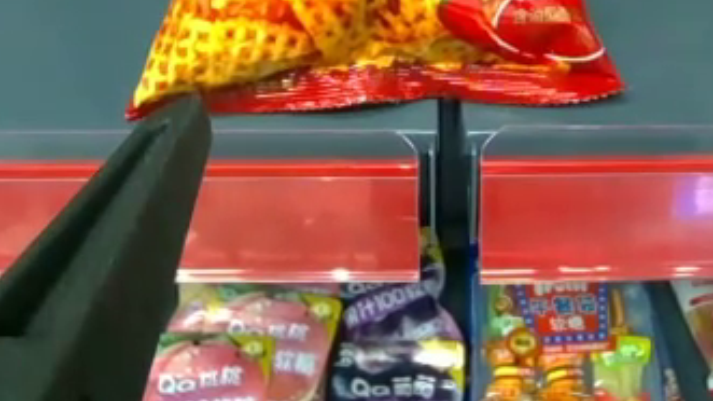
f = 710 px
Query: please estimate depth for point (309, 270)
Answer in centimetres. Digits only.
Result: 23.8
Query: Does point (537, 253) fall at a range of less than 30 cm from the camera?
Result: Yep
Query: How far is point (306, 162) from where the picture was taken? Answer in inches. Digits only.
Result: 8.9
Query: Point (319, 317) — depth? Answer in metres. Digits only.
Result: 0.690
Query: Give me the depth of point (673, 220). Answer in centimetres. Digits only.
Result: 21.2
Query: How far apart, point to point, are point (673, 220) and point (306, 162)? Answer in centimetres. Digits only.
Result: 11.6
